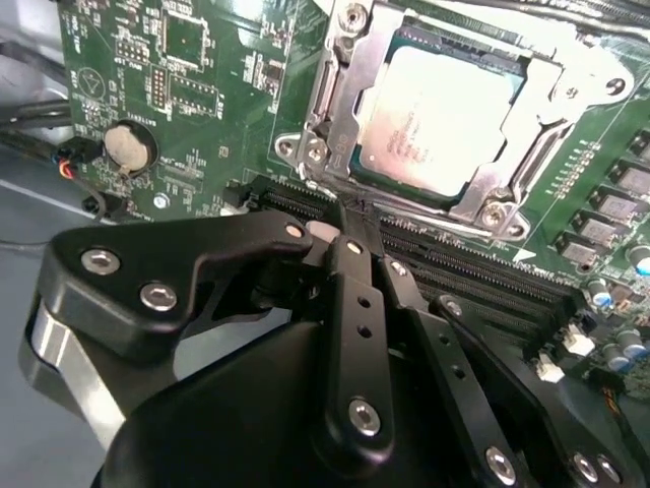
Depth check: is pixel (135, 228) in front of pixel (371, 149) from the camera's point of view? Yes.
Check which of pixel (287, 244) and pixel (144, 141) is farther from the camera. pixel (144, 141)
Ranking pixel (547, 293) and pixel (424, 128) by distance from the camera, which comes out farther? pixel (547, 293)
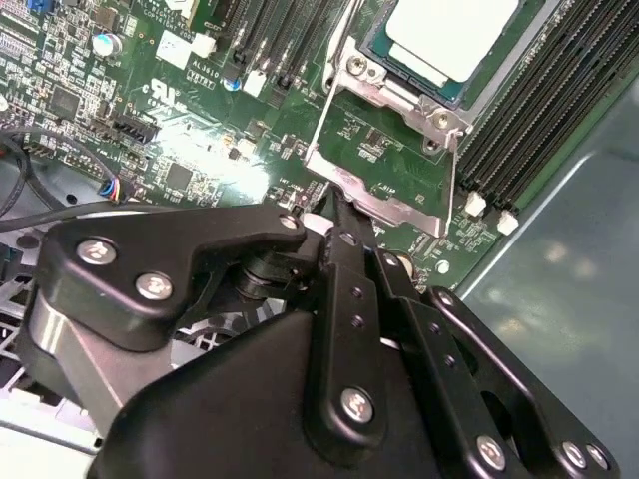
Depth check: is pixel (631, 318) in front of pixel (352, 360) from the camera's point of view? No.
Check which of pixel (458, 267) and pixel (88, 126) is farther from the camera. pixel (458, 267)
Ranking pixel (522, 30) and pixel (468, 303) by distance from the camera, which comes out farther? pixel (468, 303)
